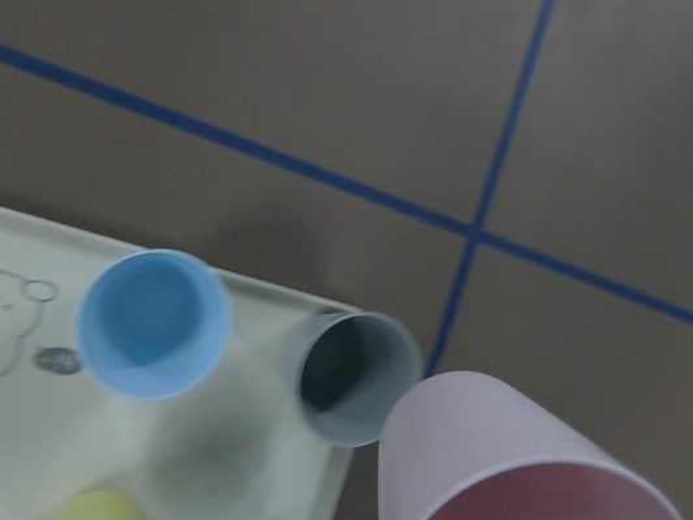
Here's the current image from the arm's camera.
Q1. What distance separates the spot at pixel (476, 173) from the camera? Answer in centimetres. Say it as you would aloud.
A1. forty-seven centimetres

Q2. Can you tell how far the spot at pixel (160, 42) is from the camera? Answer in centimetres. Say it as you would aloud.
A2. thirty-nine centimetres

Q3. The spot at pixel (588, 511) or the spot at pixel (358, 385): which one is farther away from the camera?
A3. the spot at pixel (358, 385)

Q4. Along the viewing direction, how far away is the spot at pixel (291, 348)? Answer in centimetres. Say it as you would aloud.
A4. forty-one centimetres

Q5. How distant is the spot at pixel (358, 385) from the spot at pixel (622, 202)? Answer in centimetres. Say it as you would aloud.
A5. twenty-eight centimetres

